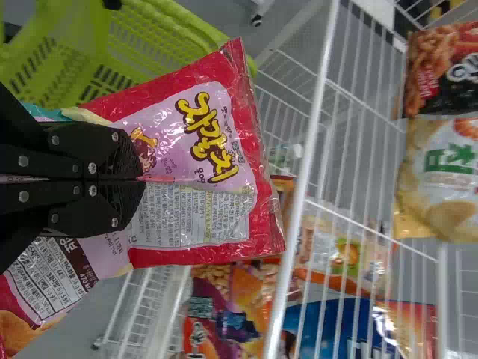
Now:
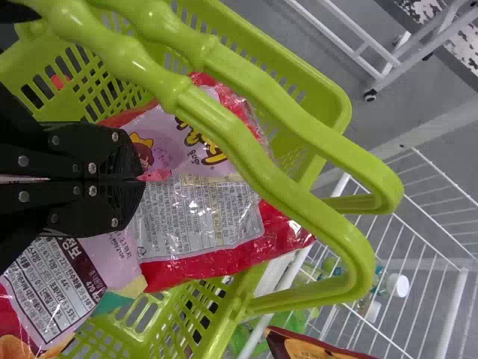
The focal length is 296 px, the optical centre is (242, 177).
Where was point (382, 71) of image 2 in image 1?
out of view
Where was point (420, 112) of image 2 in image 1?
[300, 29]
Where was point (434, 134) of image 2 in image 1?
[284, 38]
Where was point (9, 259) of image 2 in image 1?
on the gripper
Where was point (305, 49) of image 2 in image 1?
out of view
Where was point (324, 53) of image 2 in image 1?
out of view
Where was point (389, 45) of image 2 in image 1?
out of view
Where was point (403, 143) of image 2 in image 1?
[271, 48]
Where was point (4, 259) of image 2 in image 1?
on the gripper
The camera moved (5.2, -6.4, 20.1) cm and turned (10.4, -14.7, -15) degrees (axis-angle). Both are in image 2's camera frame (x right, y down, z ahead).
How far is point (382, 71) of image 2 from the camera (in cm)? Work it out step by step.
Same point in image 1: out of view, so can't triangulate
Estimated depth ≈ 145.8 cm
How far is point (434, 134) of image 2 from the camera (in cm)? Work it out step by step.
Same point in image 1: (284, 38)
Lens distortion: small
With the camera's turn undone = (284, 38) rotated by (-10.4, 14.7, 15) degrees = (390, 115)
Shift in x = 390 - 434 = -44 px
Pixels from centre = 390 - 242 = 148 px
Depth = (focal length · move right - pixels from centre · move ahead) / shift = (296 · 5.2 - 148 · 20.1) / (-44) = (1539.2 - 2974.8) / (-44) = -1435.6 / (-44) = 32.6 cm
